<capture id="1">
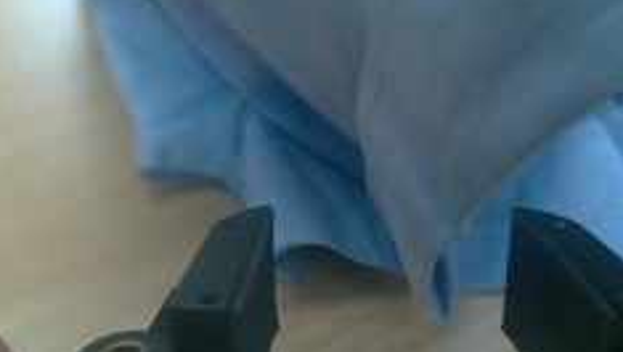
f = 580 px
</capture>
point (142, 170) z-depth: 18 cm
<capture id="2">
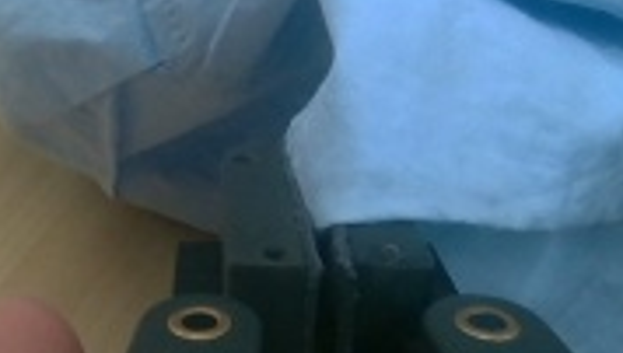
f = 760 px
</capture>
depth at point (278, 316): 8 cm
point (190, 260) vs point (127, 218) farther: Point (127, 218)
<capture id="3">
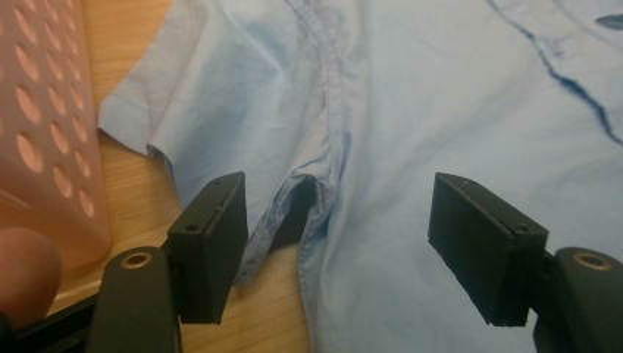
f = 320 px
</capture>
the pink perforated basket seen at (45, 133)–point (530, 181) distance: 20 cm
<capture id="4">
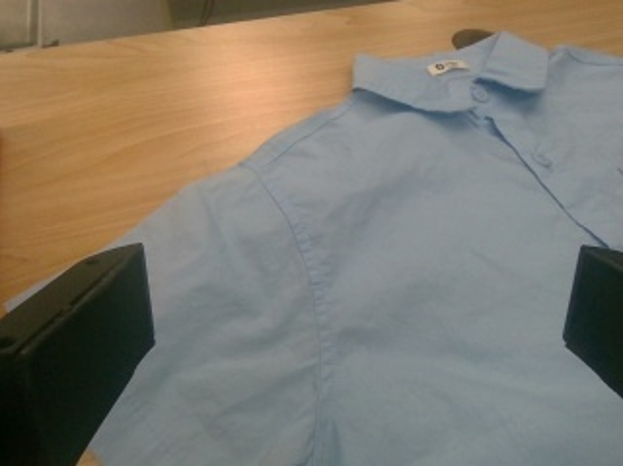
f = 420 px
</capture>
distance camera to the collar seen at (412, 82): 29 cm
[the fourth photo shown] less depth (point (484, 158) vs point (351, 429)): Point (351, 429)
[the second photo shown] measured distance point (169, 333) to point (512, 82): 6 cm
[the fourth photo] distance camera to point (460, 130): 28 cm
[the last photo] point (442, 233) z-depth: 22 cm
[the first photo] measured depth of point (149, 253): 16 cm
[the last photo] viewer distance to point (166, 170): 25 cm
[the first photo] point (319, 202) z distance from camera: 17 cm
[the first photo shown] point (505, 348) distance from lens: 16 cm
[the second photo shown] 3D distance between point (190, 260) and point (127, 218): 14 cm
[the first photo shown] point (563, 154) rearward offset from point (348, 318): 4 cm
